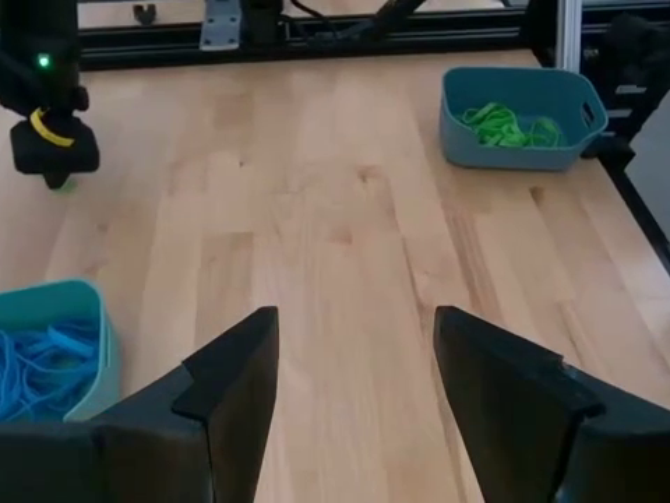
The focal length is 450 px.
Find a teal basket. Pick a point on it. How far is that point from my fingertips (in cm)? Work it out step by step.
Where the fingertips would meet: pixel (358, 335), depth: about 11.0 cm
Teal basket: pixel (550, 92), depth: about 49.1 cm
Forward = object depth - fingertip depth = 49.1 - 11.0 = 38.1 cm
Right of the fingertips: about 24.6 cm
Down from the fingertips: about -19.8 cm
Straight-line distance = sqrt(forward^2 + right^2 + down^2) = sqrt(38.1^2 + 24.6^2 + (-19.8)^2) = 49.5 cm
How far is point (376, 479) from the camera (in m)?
0.307
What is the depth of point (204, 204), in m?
0.453
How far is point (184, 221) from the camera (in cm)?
44.1
